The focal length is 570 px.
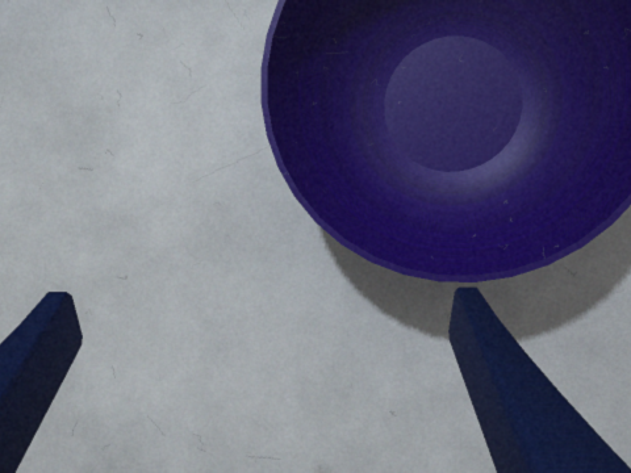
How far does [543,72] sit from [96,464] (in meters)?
0.336

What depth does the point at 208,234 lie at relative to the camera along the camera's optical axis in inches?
12.79

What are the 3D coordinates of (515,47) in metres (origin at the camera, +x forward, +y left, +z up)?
(0.286, -0.101, 0.095)

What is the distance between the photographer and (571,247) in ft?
0.759

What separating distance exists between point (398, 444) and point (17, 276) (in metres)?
0.249

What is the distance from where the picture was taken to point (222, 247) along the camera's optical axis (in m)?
0.324

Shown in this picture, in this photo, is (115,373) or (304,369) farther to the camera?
(115,373)

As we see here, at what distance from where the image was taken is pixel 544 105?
283 mm

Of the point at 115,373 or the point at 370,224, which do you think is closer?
the point at 370,224

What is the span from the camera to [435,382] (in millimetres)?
304

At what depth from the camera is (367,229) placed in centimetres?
26.8

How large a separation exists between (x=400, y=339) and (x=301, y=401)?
0.217ft

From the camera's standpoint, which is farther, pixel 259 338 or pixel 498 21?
pixel 259 338

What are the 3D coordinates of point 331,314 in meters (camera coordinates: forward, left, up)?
(0.313, -0.009, -0.043)

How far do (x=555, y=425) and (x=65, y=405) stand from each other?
32.0cm

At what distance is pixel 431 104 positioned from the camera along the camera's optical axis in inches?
11.63

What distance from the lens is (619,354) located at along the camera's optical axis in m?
0.287

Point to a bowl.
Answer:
(469, 124)
